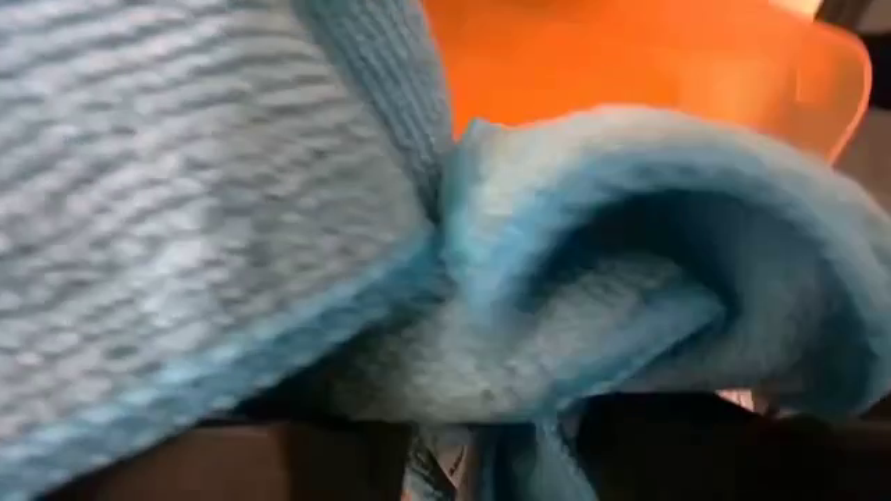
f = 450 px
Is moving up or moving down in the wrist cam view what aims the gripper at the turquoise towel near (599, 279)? Up
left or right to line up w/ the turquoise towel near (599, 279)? Right
